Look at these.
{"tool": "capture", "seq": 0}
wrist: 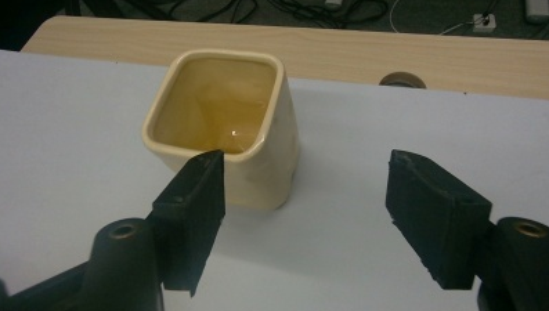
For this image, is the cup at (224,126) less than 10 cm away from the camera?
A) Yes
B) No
B
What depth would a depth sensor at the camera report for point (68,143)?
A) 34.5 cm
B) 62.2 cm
A
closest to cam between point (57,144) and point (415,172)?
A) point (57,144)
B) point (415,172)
B
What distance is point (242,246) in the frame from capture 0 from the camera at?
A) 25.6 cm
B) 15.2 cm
A
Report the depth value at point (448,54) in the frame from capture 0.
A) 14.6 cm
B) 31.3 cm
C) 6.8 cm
B
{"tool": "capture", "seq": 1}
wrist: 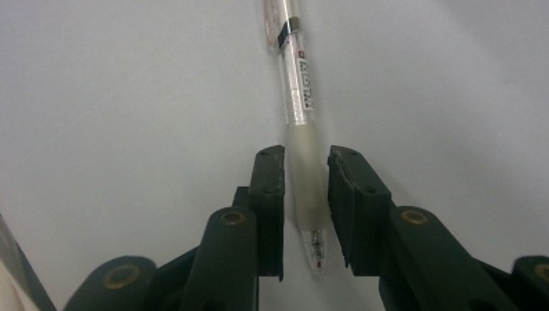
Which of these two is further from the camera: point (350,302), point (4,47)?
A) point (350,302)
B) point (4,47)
B
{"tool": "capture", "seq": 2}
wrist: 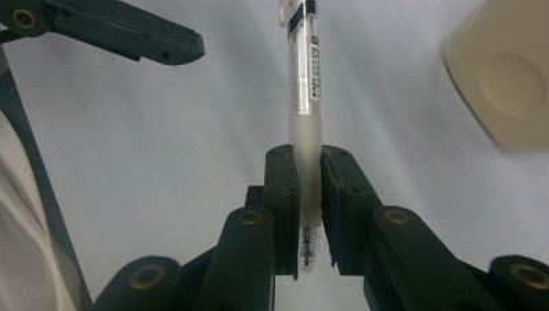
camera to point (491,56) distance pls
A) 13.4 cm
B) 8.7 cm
A
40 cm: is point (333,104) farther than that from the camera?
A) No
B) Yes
A
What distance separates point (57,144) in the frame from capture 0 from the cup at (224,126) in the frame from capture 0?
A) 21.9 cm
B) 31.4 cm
A
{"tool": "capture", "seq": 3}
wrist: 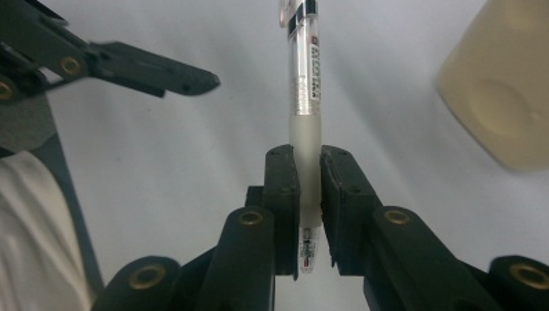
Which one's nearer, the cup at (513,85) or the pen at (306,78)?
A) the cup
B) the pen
B
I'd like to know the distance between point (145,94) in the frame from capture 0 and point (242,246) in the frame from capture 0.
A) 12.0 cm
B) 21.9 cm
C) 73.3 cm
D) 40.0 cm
B
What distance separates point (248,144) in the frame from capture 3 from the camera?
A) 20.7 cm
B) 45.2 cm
A
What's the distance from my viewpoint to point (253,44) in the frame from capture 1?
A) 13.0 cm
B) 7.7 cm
A
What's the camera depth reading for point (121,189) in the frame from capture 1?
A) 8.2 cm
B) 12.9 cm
B
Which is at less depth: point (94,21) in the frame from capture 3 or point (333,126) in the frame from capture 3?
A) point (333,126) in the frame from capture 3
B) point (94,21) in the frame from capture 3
A
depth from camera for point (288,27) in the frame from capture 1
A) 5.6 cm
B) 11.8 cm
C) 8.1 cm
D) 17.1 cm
B
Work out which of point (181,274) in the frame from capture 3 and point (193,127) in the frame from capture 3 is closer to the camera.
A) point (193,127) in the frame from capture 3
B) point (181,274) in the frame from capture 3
B
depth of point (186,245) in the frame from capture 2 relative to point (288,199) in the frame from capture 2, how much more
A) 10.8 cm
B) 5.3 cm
A
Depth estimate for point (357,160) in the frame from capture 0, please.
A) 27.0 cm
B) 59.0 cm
A
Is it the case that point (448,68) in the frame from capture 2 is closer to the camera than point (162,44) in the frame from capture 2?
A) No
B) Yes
A
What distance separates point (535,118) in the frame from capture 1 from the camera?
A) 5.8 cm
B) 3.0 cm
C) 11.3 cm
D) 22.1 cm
C
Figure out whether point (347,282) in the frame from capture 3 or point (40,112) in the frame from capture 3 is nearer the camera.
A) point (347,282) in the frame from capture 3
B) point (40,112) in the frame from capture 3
A
